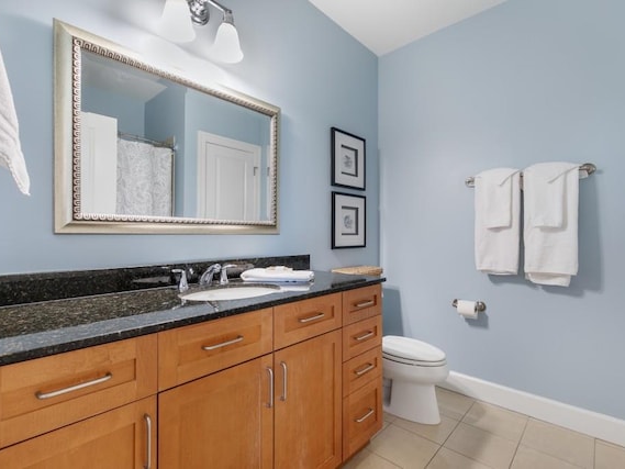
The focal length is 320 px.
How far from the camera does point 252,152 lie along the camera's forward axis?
1.77 metres

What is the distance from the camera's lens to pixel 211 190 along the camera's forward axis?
5.20 ft

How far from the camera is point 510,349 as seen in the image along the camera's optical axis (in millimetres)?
2083

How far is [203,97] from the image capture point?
1542mm

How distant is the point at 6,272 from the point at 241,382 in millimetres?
836

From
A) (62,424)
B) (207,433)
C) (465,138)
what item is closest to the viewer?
(62,424)

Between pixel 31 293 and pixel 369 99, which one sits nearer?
pixel 31 293

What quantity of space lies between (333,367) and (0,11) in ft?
5.67

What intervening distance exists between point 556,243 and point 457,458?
1.28 meters

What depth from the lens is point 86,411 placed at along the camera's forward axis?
0.71 meters

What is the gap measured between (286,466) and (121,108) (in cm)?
153

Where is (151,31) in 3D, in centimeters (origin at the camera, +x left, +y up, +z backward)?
(69, 87, -135)

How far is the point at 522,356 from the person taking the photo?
2037 mm

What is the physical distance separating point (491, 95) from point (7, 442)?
8.93 feet

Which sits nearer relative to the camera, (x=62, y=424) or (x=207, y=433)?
(x=62, y=424)

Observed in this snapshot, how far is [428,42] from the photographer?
2429 millimetres

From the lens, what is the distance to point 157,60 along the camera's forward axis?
1364 mm

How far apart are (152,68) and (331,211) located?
52.4 inches

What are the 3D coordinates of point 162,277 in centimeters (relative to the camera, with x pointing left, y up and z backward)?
(64, -18, -133)

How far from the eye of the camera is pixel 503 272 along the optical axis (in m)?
2.03

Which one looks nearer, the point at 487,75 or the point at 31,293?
the point at 31,293

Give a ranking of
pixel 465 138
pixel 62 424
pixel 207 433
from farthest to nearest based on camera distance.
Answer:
pixel 465 138 → pixel 207 433 → pixel 62 424

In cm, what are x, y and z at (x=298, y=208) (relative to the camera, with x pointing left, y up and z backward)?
(9, 17, -201)
